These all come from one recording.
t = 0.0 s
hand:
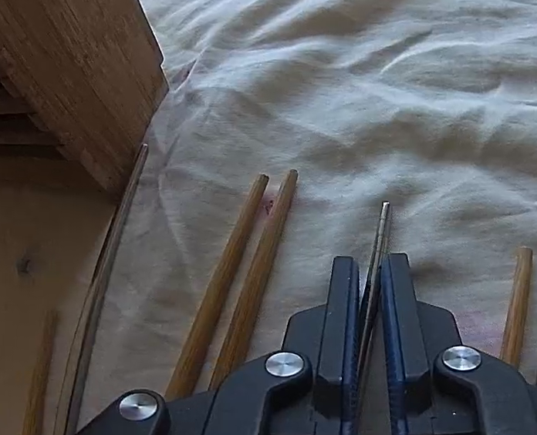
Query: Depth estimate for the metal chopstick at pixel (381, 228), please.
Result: ~13.2 cm
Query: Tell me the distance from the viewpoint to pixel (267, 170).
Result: ~15.3 cm
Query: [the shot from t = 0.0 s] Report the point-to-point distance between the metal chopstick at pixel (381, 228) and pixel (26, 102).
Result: ~10.9 cm
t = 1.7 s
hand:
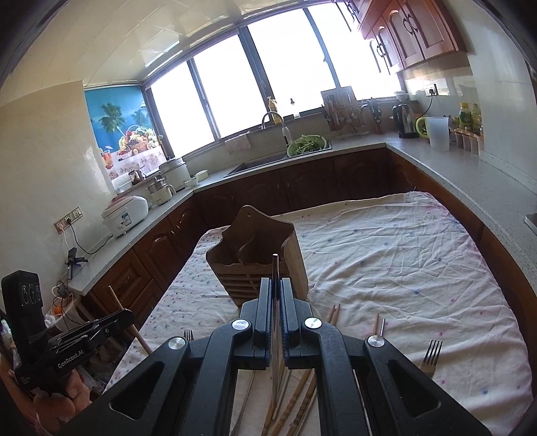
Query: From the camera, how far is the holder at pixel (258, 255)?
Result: ~34.7 cm
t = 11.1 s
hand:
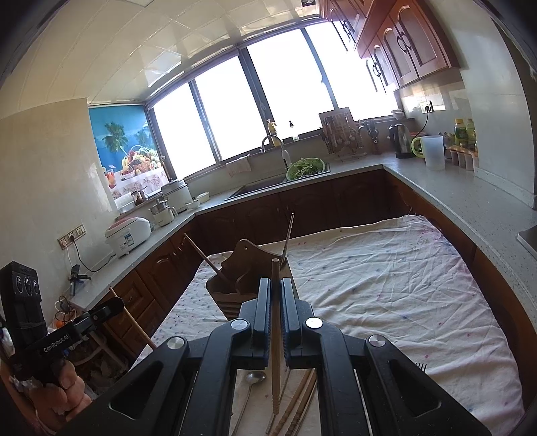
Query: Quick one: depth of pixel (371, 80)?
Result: ~126.6 cm
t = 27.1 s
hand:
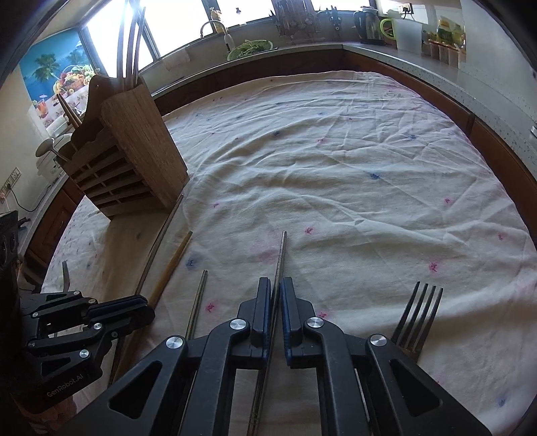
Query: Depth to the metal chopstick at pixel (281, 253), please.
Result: ~14.2 cm
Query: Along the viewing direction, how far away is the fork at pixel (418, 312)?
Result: ~8.9 cm
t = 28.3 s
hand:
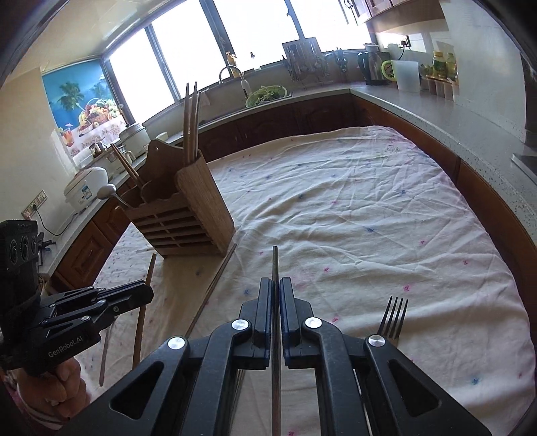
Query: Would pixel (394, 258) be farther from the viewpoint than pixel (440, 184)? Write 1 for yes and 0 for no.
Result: 0
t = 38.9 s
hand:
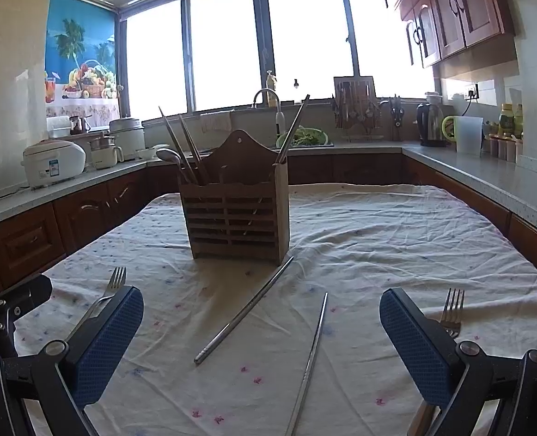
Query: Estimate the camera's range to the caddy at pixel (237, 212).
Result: ~38.4 cm
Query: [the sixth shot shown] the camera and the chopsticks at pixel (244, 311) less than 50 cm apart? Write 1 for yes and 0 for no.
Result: 1
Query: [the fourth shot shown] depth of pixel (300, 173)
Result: ~18.6 cm
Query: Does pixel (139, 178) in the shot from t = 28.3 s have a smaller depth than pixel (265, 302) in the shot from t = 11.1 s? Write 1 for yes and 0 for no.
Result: 0
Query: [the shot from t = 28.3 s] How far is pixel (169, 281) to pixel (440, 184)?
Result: ~46.5 cm
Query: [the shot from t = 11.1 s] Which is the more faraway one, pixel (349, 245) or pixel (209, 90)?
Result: pixel (209, 90)
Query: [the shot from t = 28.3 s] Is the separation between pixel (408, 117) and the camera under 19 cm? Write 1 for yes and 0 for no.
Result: 0
